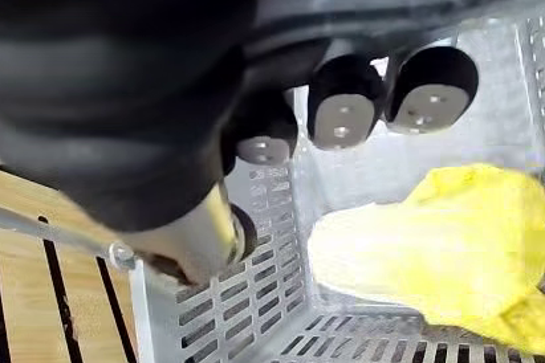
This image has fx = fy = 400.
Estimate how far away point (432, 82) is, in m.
0.092
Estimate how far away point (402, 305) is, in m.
0.337
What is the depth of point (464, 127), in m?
0.314
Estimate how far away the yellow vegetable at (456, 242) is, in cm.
29.4
